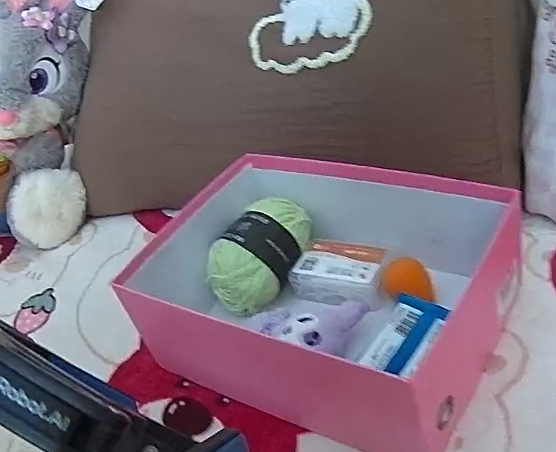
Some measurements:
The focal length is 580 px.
How far does the pink box seen at (289, 374) lie from the point of view of this shot? [centimetres] Reply in plain English.
In camera coordinates, the pink box seen at (289, 374) has a depth of 38.8 cm.
Can you estimate how far the brown pillow seen at (305, 42) is from the pink box seen at (289, 374)? [centimetres] Reply in plain English.
The vector from the pink box seen at (289, 374) to the brown pillow seen at (305, 42) has a length of 33.7 cm.
Now find how far the grey bunny plush seen at (21, 74) is from the spot at pixel (214, 240). [centimetres] Reply in plain English.
The vector from the spot at pixel (214, 240) to the grey bunny plush seen at (21, 74) has a length of 39.6 cm.
What depth does the camera see the grey bunny plush seen at (21, 74) at? [centimetres] Reply in plain English.
The distance between the lens and the grey bunny plush seen at (21, 74) is 72.5 cm.
What depth does the camera see the brown pillow seen at (305, 42) at? [centimetres] Reply in plain English.
The brown pillow seen at (305, 42) has a depth from the camera of 57.1 cm.
Compute the depth of the spot at pixel (530, 437) in camera coordinates. [centimetres] Reply in plain English.
The spot at pixel (530, 437) appears at a camera distance of 36.3 cm.
